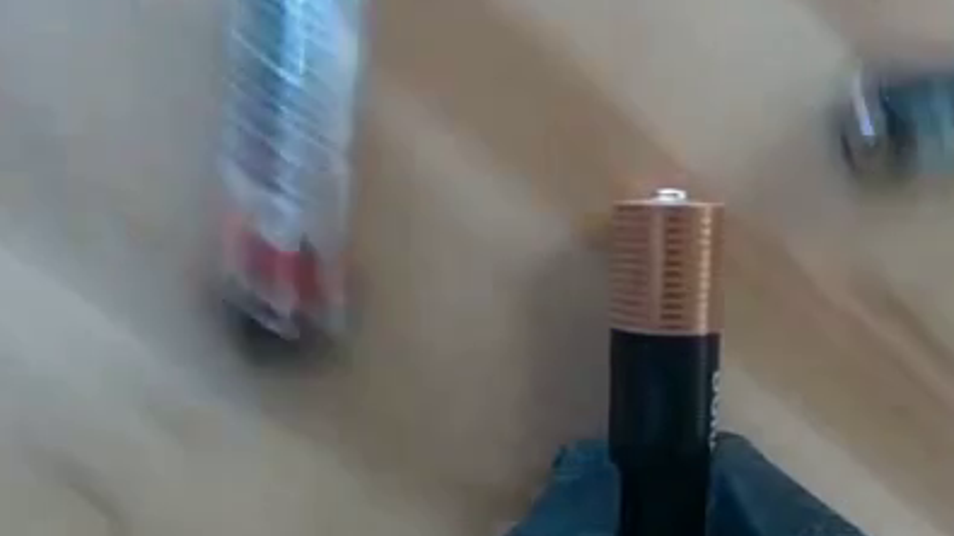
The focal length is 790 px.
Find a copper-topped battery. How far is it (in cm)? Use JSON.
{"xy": [662, 281], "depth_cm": 9.6}
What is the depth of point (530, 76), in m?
0.10
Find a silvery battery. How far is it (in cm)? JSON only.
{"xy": [293, 37], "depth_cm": 9.6}
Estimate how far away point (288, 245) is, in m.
0.10
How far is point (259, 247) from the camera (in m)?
0.10
